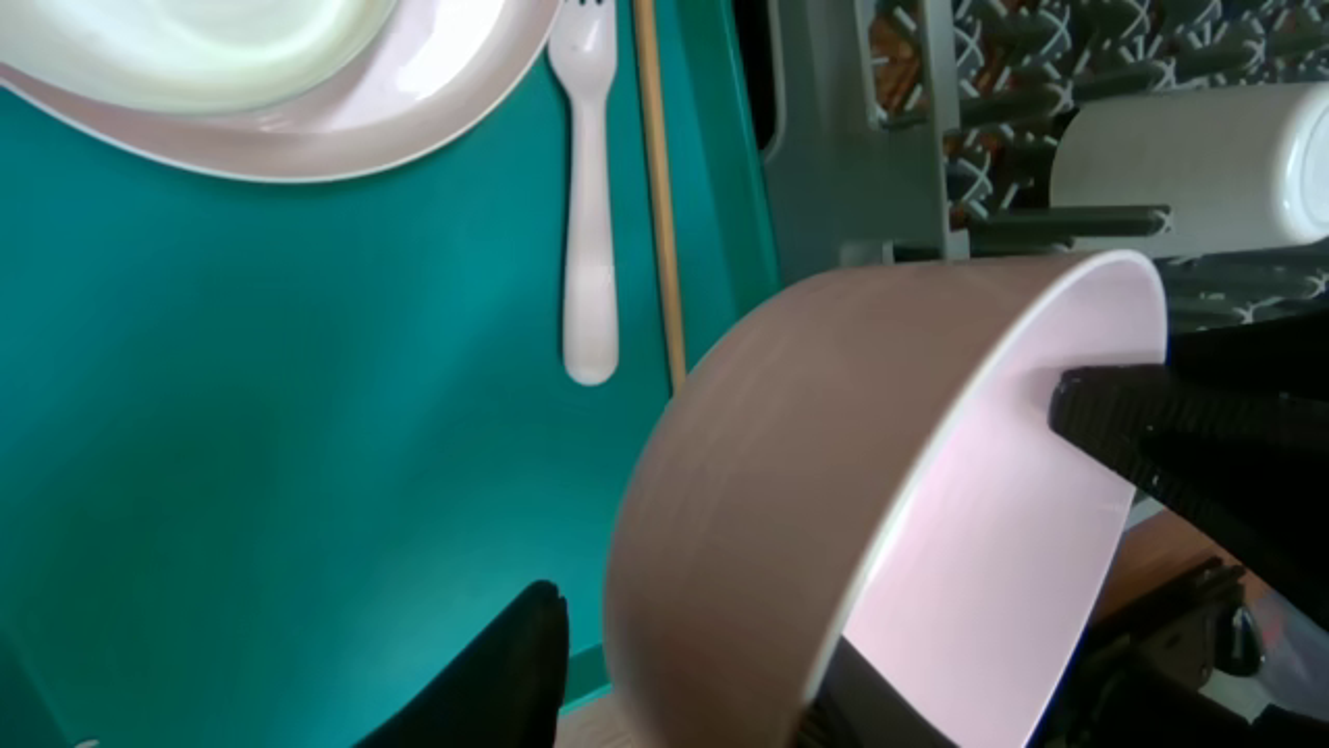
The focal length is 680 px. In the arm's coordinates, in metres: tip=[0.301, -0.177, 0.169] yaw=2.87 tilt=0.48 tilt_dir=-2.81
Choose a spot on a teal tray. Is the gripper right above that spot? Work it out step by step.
Teal tray: at (312, 453)
Where the gripper would land: (659, 614)
Offset right in the image ≈ -0.058 m
Offset up in the image ≈ -0.022 m (measured in the arm's xy plane; from this camera angle, the point appears above the landing spot)
Image right, in the arm's axes = (cos(yaw), sin(yaw)) = (cos(2.87), sin(2.87)) = (-0.963, 0.268)
Image up, in the arm's axes = (-sin(yaw), cos(yaw)) = (-0.268, -0.963)
Move = offset right × image right + offset up × image up = -0.058 × (-0.963, 0.268) + (-0.022) × (-0.268, -0.963) = (0.062, 0.006) m
Target = tip + move = (0.301, -0.177) + (0.062, 0.006) = (0.363, -0.171) m
Length of the move = √(0.062² + 0.006²) = 0.062 m
Lined up (within 0.02 m)? 0.062 ≥ 0.02, so no
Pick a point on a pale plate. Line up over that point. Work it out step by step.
Pale plate: at (459, 48)
Where the gripper would land: (659, 614)
Offset right in the image ≈ -0.004 m
Offset up in the image ≈ 0.114 m
Image right, in the arm's axes = (cos(yaw), sin(yaw)) = (cos(2.87), sin(2.87)) = (-0.963, 0.268)
Image up, in the arm's axes = (-sin(yaw), cos(yaw)) = (-0.268, -0.963)
Move = offset right × image right + offset up × image up = -0.004 × (-0.963, 0.268) + 0.114 × (-0.268, -0.963) = (-0.027, -0.111) m
Target = tip + move = (0.301, -0.177) + (-0.027, -0.111) = (0.274, -0.288) m
Length of the move = √((-0.027)² + (-0.111)²) = 0.114 m
Lined up already (within 0.02 m)? 0.114 ≥ 0.02, so no
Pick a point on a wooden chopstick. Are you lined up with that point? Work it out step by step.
Wooden chopstick: at (661, 146)
Where the gripper would land: (659, 614)
Offset right in the image ≈ 0.070 m
Offset up in the image ≈ 0.088 m
Image right, in the arm's axes = (cos(yaw), sin(yaw)) = (cos(2.87), sin(2.87)) = (-0.963, 0.268)
Image up, in the arm's axes = (-sin(yaw), cos(yaw)) = (-0.268, -0.963)
Move = offset right × image right + offset up × image up = 0.070 × (-0.963, 0.268) + 0.088 × (-0.268, -0.963) = (-0.091, -0.066) m
Target = tip + move = (0.301, -0.177) + (-0.091, -0.066) = (0.210, -0.243) m
Length of the move = √((-0.091)² + (-0.066)²) = 0.112 m
Lined up (within 0.02 m)? 0.112 ≥ 0.02, so no
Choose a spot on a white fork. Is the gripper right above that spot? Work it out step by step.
White fork: at (584, 40)
Where the gripper would land: (659, 614)
Offset right in the image ≈ 0.039 m (measured in the arm's xy plane; from this camera angle, the point appears left of the landing spot)
Offset up in the image ≈ 0.121 m
Image right, in the arm's axes = (cos(yaw), sin(yaw)) = (cos(2.87), sin(2.87)) = (-0.963, 0.268)
Image up, in the arm's axes = (-sin(yaw), cos(yaw)) = (-0.268, -0.963)
Move = offset right × image right + offset up × image up = 0.039 × (-0.963, 0.268) + 0.121 × (-0.268, -0.963) = (-0.070, -0.106) m
Target = tip + move = (0.301, -0.177) + (-0.070, -0.106) = (0.231, -0.283) m
Length of the move = √((-0.070)² + (-0.106)²) = 0.127 m
Lined up (within 0.02 m)? 0.127 ≥ 0.02, so no
